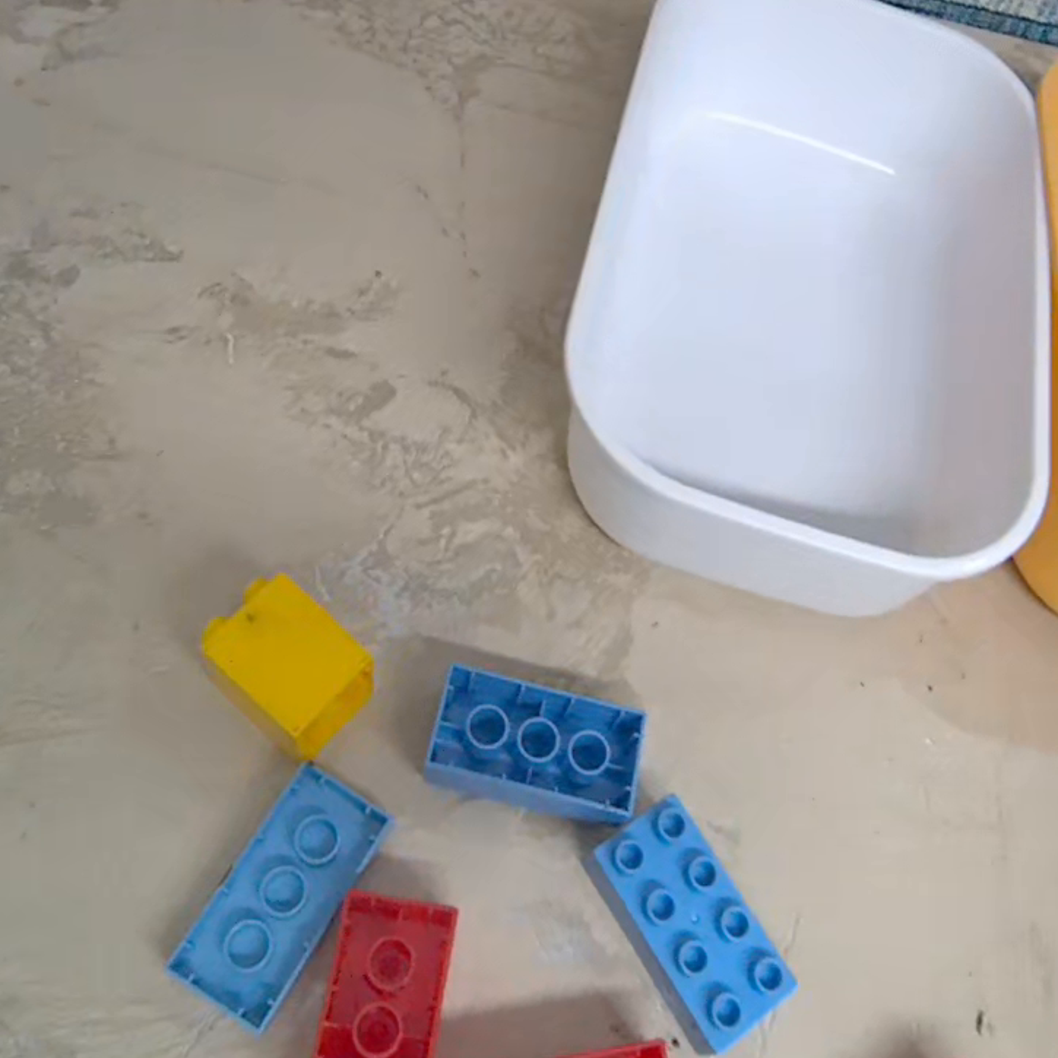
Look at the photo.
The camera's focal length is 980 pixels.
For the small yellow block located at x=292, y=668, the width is 4.4 cm.
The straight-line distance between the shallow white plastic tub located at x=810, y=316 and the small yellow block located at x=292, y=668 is 25.2 cm.
